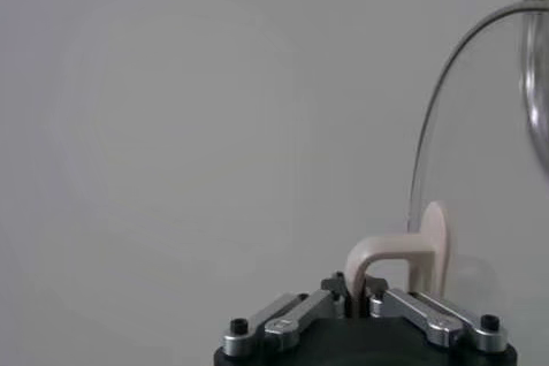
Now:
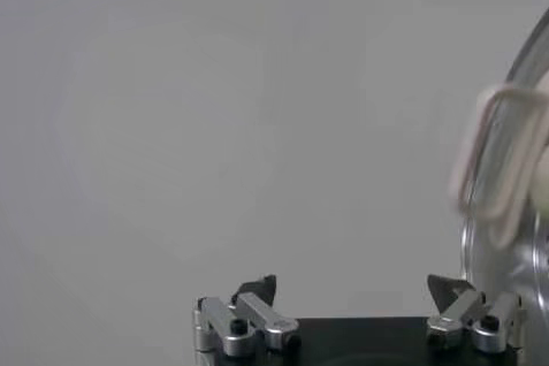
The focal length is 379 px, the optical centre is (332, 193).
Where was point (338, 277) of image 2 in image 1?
[401, 199]
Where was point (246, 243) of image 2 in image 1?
[303, 183]
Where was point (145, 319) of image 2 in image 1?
[222, 277]
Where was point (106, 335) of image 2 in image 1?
[190, 299]
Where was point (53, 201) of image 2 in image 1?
[119, 181]
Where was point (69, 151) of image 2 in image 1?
[124, 130]
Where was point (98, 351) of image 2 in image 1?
[186, 315]
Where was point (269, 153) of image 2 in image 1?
[308, 88]
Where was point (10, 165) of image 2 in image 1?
[77, 155]
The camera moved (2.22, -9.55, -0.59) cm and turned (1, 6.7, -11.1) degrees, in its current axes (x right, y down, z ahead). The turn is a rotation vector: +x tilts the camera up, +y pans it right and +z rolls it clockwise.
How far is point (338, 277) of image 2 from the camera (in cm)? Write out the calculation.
Same point in image 1: (401, 199)
Lens distortion: small
Corrected for the turn = (401, 199) rotated by (-1, -6.7, 11.1) degrees = (353, 214)
Disparity in y = 214 - 277 = -63 px
Pixels from centre = 214 - 193 = 21 px
Depth = (focal length * move down - pixels from centre * move ahead) / disparity = (379 * (-9.55) - 21 * (-0.59)) / (-63) = (-3619.45 - (-12.39)) / (-63) = -3607.06 / (-63) = 57.3 cm
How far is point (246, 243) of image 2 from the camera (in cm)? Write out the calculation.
Same point in image 1: (303, 183)
Lens distortion: small
Corrected for the turn = (303, 183) rotated by (-1, -6.7, 11.1) degrees = (260, 180)
Disparity in y = 180 - 243 = -63 px
Pixels from centre = 180 - 193 = -13 px
Depth = (focal length * move down - pixels from centre * move ahead) / disparity = (379 * (-9.55) - (-13) * (-0.59)) / (-63) = (-3619.45 - 7.67) / (-63) = -3627.12 / (-63) = 57.6 cm
